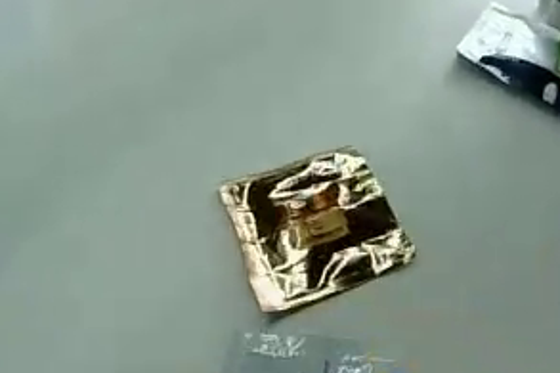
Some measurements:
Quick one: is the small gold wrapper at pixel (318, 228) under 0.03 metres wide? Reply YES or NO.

NO

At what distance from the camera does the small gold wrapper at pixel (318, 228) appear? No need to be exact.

It's about 16 centimetres away.

